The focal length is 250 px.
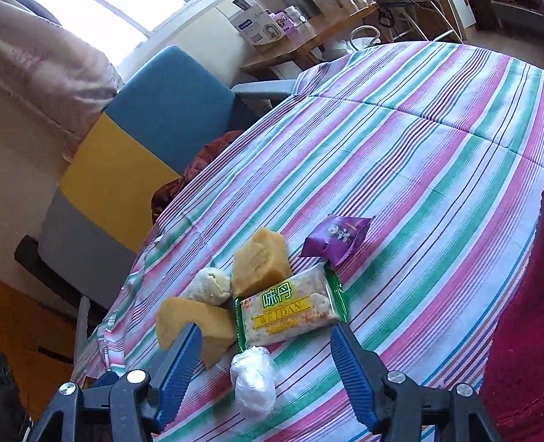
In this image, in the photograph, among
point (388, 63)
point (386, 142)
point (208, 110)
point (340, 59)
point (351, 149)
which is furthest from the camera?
point (208, 110)

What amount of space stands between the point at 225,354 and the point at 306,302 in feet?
0.39

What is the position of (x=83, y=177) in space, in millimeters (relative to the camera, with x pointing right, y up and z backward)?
(-755, 209, -804)

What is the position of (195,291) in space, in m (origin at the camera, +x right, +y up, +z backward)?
(-0.085, -0.076, -0.260)

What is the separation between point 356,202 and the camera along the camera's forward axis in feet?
0.83

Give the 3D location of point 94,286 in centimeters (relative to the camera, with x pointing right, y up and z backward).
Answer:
(-84.1, -28.0, -94.9)

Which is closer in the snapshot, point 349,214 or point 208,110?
point 349,214

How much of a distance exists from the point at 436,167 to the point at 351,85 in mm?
269

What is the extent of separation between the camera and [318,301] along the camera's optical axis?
0.20m

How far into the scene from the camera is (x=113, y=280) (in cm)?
96.8

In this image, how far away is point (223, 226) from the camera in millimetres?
381

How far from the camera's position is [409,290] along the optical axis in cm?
16.8

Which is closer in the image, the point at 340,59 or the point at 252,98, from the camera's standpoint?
the point at 340,59

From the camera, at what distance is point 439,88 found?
0.858 feet

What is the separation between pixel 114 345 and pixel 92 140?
2.599 feet

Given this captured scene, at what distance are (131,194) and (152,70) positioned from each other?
0.51 m

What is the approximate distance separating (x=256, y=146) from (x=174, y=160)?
1.824ft

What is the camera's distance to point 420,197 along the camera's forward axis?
20.7cm

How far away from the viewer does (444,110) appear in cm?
24.1

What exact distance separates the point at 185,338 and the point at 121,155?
0.96 meters

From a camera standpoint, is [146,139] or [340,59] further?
[146,139]

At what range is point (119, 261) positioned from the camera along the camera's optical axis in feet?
3.12

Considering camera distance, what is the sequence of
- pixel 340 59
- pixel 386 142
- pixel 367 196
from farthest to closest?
pixel 340 59
pixel 386 142
pixel 367 196
